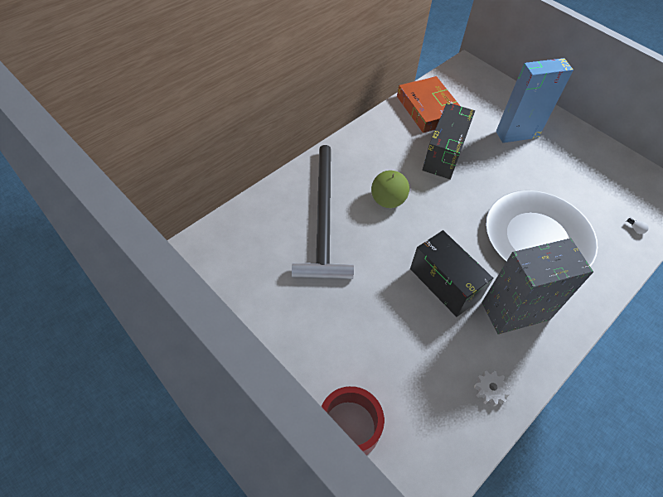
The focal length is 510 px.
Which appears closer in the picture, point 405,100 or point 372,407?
point 372,407

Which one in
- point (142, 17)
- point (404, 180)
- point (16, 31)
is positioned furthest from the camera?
point (404, 180)

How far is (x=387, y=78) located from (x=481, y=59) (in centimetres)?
25.8

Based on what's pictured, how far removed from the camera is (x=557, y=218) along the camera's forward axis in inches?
40.00

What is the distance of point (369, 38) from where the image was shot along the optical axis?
1245 mm

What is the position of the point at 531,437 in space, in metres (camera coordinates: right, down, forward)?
(0.648, 0.613, 1.654)

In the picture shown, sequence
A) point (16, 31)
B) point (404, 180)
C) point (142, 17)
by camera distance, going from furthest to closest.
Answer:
point (404, 180) → point (142, 17) → point (16, 31)

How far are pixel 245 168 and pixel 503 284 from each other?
0.678 m

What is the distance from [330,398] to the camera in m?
0.754

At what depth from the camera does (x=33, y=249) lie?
6.469 feet

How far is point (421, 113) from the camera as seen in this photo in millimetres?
1130

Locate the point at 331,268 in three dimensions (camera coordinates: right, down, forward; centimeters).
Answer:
(-0.1, 3.6, 90.5)

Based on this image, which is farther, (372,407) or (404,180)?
(404,180)

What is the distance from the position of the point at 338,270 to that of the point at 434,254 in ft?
0.556

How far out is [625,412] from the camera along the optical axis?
171.2 centimetres

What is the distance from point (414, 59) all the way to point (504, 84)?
12.40 inches

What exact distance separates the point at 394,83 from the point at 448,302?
31.96 inches

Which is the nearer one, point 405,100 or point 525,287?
point 525,287

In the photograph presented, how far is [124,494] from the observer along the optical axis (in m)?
1.514

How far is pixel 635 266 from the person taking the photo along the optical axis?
3.173ft

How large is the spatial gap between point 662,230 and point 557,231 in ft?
0.715

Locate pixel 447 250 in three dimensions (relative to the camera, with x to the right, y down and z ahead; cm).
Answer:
(19.9, 0.4, 87.9)

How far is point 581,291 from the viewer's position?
3.053 ft
